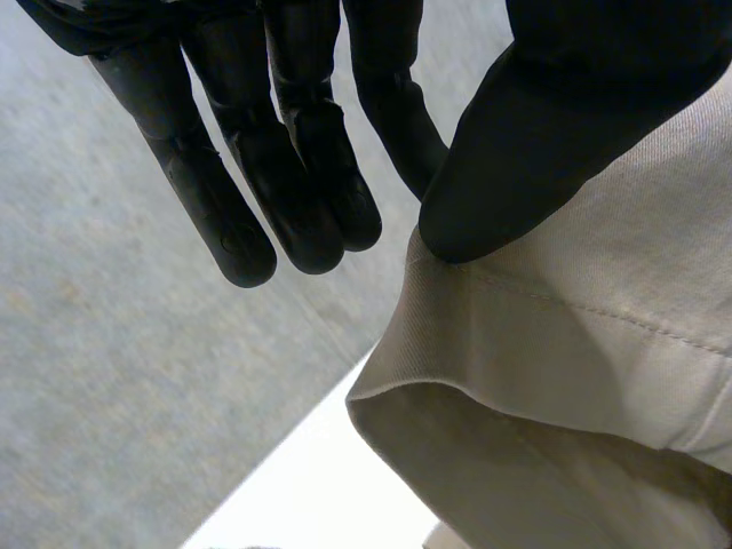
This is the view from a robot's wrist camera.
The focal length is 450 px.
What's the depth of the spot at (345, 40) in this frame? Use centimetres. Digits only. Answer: 83.6
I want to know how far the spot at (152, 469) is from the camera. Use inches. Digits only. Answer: 27.6
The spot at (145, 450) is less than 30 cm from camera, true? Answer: No.
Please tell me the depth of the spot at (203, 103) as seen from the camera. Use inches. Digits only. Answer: 28.9
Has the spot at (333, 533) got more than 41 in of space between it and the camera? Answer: No.
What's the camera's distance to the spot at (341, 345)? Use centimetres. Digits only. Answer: 82.8
